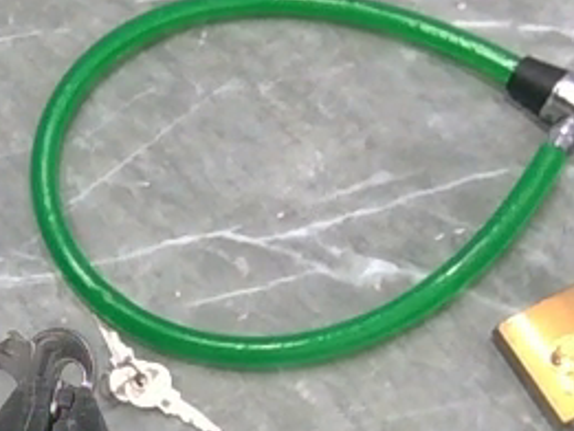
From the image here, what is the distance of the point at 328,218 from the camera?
43.0cm

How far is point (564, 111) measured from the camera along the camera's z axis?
44.0 cm

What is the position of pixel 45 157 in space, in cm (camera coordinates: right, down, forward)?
(-11.0, -2.7, 42.6)

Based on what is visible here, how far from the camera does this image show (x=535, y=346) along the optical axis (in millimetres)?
396

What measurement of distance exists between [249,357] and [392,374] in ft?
0.192

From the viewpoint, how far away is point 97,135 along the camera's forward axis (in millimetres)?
442

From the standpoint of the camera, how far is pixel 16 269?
412mm

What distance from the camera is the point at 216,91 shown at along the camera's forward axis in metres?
0.455

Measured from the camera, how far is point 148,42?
1.526ft

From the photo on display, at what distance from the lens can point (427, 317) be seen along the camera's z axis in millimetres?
413

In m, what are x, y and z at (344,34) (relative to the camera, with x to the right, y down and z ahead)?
(0.024, -0.085, 0.472)

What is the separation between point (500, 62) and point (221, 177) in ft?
0.433

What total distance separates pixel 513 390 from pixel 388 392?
0.160 feet

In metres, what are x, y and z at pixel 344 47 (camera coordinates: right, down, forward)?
(0.024, -0.078, 0.468)

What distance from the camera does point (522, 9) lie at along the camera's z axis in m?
0.481
